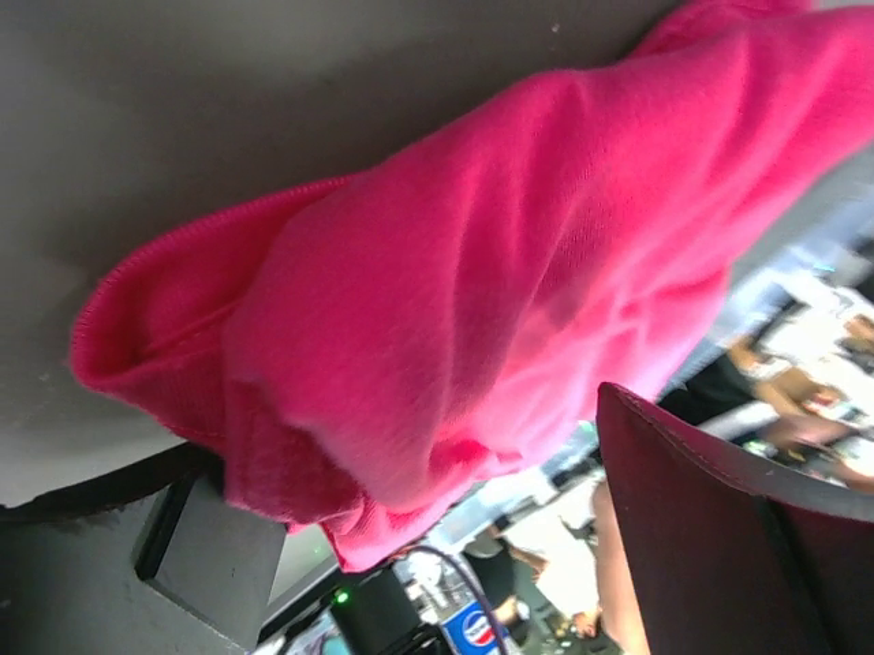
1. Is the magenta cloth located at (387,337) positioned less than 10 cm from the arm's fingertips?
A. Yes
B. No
A. Yes
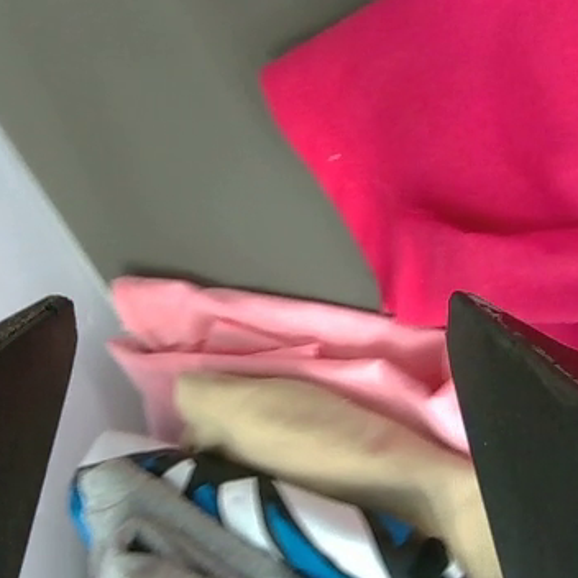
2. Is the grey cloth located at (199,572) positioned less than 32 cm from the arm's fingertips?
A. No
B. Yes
B. Yes
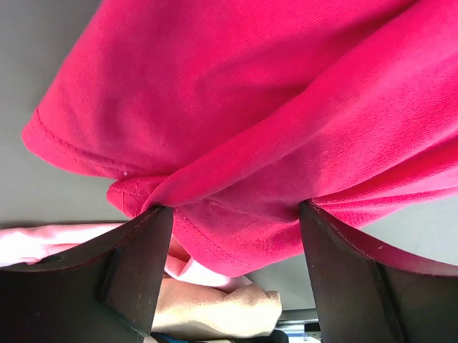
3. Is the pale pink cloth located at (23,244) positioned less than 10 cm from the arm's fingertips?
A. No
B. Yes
A. No
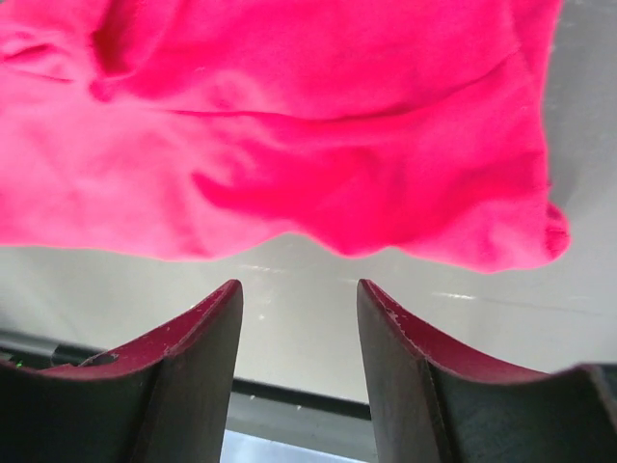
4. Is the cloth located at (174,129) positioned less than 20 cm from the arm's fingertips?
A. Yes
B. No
A. Yes
